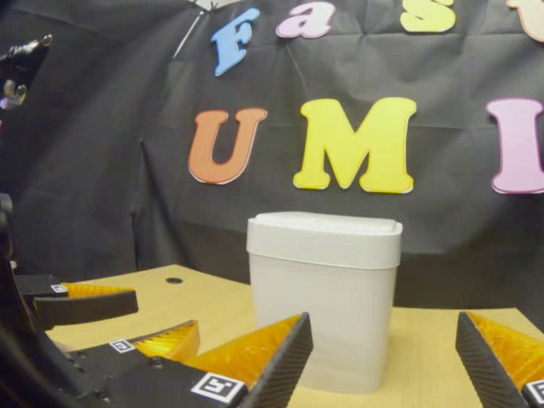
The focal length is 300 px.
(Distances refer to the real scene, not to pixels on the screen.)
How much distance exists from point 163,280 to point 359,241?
79.5cm

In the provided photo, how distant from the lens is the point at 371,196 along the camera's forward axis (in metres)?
0.77

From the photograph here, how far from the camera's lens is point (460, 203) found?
0.62m

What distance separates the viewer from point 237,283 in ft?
3.11

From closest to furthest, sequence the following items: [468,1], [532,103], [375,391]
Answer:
[375,391] → [532,103] → [468,1]

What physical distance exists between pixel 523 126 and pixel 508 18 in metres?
0.46

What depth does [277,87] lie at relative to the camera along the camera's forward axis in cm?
95.8

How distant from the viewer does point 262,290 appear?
1.263 ft

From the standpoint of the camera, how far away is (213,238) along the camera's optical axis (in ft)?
3.31

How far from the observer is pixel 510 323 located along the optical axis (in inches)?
18.65

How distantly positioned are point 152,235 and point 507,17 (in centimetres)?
160.0

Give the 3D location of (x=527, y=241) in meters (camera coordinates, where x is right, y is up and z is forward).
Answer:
(0.621, -0.122, 0.523)

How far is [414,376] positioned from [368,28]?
44.02 inches

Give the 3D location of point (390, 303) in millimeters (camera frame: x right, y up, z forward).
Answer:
(141, -148, 336)

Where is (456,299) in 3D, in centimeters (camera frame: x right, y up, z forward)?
(47.2, -30.9, 64.5)

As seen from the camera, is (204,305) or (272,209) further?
(272,209)

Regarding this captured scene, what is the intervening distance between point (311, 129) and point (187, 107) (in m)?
0.59

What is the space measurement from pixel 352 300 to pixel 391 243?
93mm

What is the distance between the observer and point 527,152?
50.6 centimetres

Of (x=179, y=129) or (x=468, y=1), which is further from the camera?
(x=179, y=129)

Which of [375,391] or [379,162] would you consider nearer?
[375,391]

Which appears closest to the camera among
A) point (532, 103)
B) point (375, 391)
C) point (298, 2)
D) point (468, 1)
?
point (375, 391)

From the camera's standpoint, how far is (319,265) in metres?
0.34
